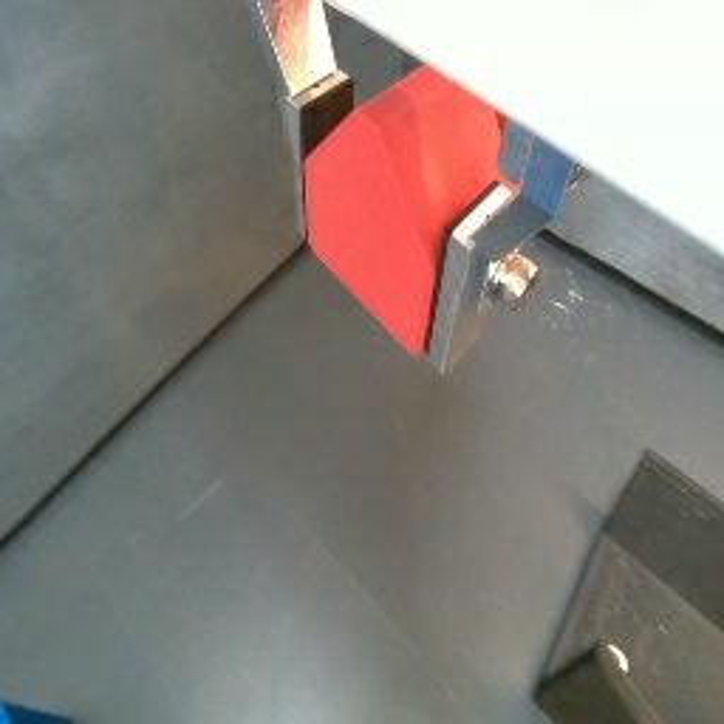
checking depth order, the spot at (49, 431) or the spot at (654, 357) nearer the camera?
spot at (49, 431)
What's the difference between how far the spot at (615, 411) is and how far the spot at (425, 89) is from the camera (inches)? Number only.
6.0
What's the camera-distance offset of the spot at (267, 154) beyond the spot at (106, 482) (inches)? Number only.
2.4
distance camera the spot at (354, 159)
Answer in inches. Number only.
4.8
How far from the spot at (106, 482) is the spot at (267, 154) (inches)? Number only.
7.9
